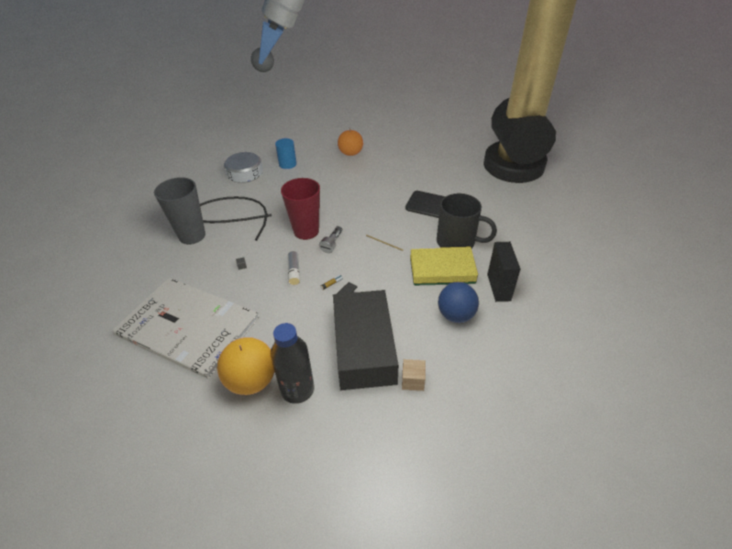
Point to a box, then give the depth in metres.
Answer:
(364, 340), 0.700 metres

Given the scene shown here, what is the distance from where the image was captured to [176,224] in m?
0.896

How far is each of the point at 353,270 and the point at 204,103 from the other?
32.90 inches

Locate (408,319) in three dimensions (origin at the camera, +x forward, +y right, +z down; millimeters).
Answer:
(795, 72, 75)

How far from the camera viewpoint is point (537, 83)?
36.70 inches

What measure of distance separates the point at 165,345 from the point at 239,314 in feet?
0.405

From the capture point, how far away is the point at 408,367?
0.689 m

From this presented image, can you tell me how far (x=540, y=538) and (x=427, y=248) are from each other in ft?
1.610

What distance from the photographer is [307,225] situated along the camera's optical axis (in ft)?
2.991

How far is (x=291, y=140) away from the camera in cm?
110.5

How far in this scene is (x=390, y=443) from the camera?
25.32 inches

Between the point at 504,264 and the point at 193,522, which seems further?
the point at 504,264

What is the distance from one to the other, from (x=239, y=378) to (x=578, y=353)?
51.3 cm

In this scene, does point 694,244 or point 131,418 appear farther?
point 694,244

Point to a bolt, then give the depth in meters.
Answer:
(330, 241), 0.896 meters

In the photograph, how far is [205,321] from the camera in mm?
785

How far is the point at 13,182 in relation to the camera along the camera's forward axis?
110.7cm

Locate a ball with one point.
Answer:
[265, 63]

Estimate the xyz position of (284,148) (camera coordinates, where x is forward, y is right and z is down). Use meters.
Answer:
(1.085, -0.186, -0.290)

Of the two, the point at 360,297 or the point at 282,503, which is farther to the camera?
the point at 360,297
